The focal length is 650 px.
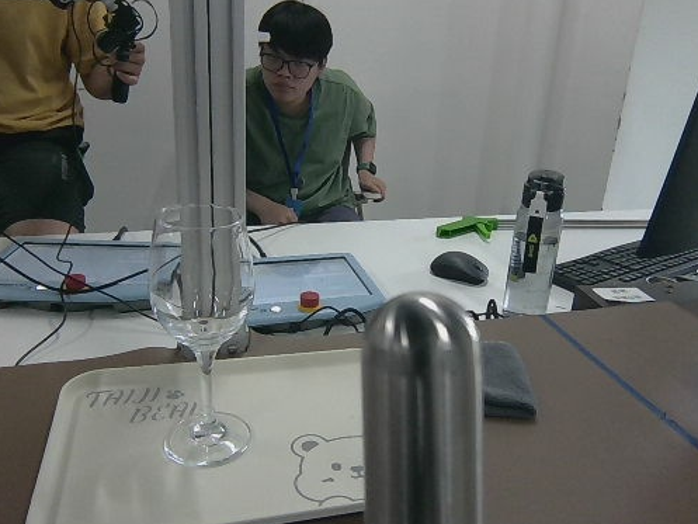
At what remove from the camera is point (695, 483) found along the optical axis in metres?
0.52

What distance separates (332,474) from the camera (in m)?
0.52

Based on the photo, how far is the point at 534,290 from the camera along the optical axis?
1.00 meters

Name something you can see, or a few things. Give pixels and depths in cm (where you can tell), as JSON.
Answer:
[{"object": "cream bear-print tray", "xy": [108, 490], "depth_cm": 48.8}, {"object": "clear stemmed glass", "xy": [204, 326]}]

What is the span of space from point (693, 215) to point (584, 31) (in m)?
1.65

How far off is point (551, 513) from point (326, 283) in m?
0.64

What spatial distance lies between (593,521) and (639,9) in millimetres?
2099

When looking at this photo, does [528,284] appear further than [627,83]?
No

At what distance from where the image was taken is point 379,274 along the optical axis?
118.3 cm

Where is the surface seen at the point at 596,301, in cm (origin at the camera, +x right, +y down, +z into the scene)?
(37.0, 5.9, 96.2)

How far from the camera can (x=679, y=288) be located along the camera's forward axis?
1.03 meters

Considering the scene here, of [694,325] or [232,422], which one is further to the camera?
[694,325]

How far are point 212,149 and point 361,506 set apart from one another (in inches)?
13.15

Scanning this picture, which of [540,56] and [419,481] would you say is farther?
[540,56]

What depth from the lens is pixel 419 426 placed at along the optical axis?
4.14 inches

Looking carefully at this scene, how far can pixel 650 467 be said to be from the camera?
1.777 ft

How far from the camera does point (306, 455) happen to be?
53.6 cm

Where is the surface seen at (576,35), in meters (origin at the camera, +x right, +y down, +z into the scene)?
(0.844, -0.839, 2.397)
